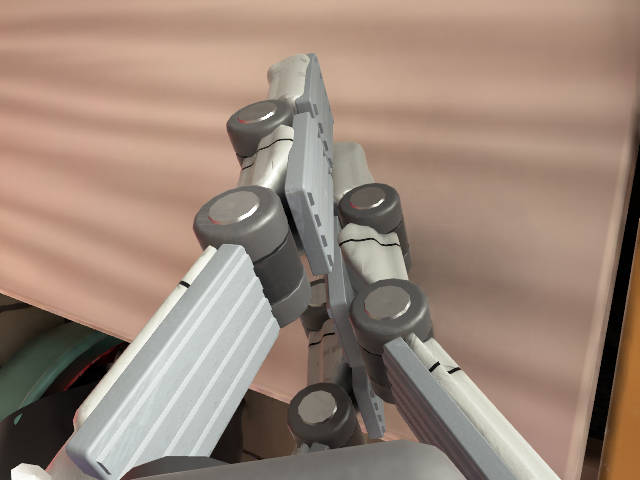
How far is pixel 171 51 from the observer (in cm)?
25.7

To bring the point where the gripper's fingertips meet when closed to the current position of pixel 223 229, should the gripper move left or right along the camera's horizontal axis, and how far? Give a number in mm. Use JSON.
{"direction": "left", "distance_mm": 20}

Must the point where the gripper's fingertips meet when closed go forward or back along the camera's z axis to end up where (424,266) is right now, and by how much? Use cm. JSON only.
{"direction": "forward", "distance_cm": 2.5}

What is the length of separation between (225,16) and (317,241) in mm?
176

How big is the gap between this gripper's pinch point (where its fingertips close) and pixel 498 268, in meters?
0.053

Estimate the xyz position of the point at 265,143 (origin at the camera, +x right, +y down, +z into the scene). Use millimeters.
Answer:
(-11, -19, 111)

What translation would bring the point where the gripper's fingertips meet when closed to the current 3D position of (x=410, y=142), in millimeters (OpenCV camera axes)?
(25, -23, 32)

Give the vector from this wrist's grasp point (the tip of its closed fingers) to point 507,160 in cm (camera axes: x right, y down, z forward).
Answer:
(5.2, -1.4, 1.4)

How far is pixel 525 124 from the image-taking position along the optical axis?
16.7 cm

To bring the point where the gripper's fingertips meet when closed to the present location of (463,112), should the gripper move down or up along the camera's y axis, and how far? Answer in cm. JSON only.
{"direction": "up", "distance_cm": 3.1}

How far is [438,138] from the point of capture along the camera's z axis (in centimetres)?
18.1

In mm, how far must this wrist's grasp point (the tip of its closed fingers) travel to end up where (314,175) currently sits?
53

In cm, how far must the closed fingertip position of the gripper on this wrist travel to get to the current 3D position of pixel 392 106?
5.6

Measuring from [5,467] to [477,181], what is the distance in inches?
25.35

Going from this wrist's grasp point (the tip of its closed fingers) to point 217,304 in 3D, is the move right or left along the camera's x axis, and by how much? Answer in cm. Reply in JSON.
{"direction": "left", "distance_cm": 1.9}

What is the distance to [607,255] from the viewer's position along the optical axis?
151 mm

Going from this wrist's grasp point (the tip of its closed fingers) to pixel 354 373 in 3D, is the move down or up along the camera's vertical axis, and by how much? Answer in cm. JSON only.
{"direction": "down", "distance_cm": 4.1}

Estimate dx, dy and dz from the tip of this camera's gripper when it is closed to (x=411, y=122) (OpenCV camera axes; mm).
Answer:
(26, -29, 33)

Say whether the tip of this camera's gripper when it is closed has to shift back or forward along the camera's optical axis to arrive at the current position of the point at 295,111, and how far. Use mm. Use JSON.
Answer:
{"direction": "back", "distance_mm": 30}

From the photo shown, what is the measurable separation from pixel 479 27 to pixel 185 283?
0.142m
